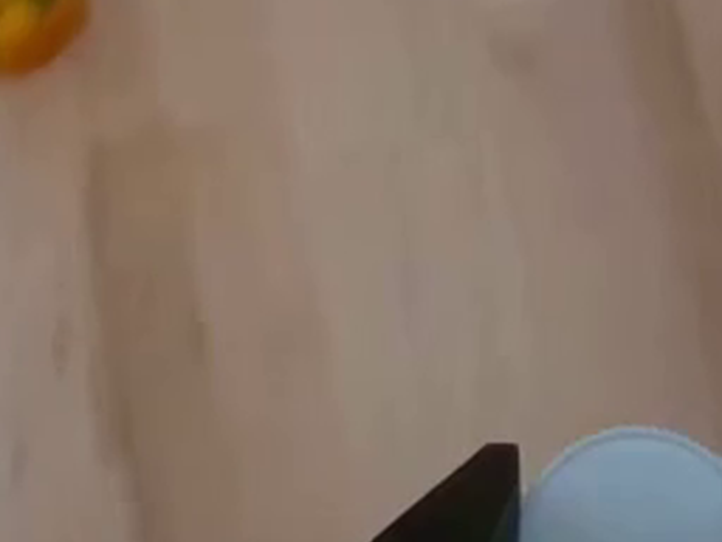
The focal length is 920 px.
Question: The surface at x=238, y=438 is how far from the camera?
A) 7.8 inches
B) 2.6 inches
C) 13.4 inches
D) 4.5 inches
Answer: A) 7.8 inches

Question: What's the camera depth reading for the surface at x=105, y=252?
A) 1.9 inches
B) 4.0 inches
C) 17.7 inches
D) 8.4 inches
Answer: D) 8.4 inches

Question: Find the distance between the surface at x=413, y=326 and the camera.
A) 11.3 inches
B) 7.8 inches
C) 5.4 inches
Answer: B) 7.8 inches

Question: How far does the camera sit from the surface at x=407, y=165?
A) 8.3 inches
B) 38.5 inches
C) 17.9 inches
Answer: A) 8.3 inches

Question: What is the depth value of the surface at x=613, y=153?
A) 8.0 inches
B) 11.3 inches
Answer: A) 8.0 inches

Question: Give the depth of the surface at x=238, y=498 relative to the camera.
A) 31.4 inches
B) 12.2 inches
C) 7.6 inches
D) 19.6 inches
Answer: C) 7.6 inches

